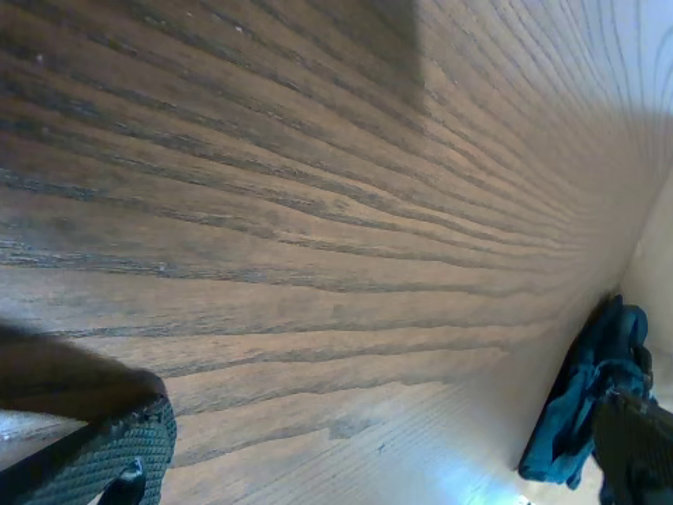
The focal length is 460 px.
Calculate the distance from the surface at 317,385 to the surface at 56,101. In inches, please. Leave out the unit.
4
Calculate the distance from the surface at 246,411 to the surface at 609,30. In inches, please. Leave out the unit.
10
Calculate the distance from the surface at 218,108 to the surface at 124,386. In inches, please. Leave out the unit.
2
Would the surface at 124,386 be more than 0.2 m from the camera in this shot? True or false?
false
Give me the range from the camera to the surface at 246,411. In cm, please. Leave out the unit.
12
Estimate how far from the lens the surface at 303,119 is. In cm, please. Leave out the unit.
10
